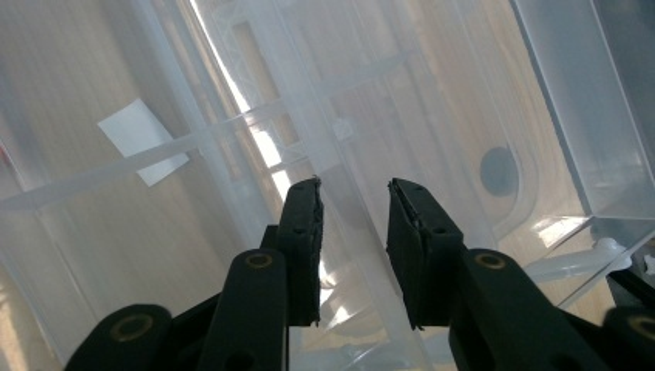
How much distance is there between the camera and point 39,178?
0.681 feet

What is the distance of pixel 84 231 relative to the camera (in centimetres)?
21.4

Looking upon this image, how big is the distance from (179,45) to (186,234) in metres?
0.134

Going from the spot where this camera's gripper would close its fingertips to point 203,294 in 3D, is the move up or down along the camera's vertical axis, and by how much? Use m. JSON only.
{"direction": "down", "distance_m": 0.071}

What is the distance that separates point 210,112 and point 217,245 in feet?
0.316

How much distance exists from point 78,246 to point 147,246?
40 millimetres

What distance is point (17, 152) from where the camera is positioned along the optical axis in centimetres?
20.5

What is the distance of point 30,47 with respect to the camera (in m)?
0.210

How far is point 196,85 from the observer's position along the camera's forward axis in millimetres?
241

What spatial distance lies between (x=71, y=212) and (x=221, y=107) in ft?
0.388

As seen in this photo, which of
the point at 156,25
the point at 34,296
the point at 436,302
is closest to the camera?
the point at 436,302

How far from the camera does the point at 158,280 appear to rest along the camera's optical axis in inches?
8.93

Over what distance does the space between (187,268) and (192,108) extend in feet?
0.368

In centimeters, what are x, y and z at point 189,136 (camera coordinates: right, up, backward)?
(-9.7, 3.4, -23.6)

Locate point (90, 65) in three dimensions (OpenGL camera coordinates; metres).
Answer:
(-0.155, 0.078, -0.219)

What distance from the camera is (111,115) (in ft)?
0.723

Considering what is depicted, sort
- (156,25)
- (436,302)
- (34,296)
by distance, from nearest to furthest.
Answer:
1. (436,302)
2. (34,296)
3. (156,25)

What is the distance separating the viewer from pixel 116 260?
0.722ft

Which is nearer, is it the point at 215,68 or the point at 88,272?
the point at 88,272

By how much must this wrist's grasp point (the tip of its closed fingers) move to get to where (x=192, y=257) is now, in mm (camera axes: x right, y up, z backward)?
(-103, -44, -123)

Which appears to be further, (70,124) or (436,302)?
(70,124)

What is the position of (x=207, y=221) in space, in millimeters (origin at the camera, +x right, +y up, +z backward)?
(-85, -26, -239)

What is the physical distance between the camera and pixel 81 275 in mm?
214

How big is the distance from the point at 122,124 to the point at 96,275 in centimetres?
10.1

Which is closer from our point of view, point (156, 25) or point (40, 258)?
point (40, 258)

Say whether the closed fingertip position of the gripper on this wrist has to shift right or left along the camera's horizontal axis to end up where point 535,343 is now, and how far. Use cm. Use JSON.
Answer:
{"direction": "right", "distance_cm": 2.4}

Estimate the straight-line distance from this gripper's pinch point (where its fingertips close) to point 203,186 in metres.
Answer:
0.160
